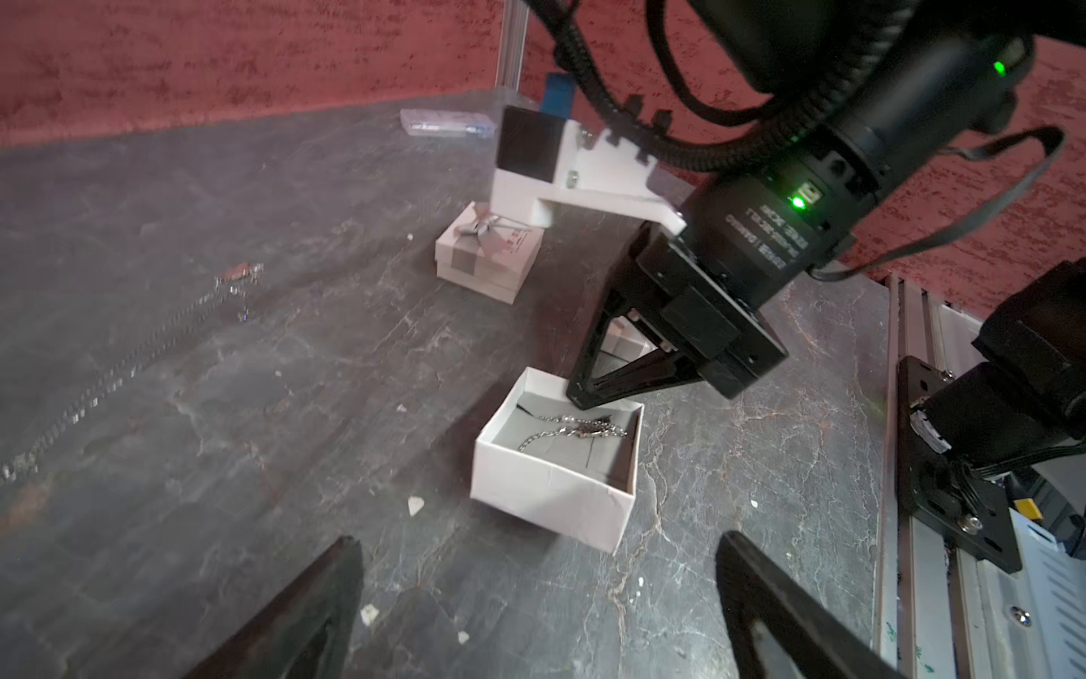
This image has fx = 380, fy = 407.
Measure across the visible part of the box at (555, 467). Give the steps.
Physical span ≈ 6.5 cm
Edges: (537, 524), (575, 407)
Apparent span = sqrt((575 - 537)^2 + (524 - 407)^2) = 123 px
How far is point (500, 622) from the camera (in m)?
0.182
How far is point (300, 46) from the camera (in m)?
0.478
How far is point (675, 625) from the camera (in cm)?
19.7
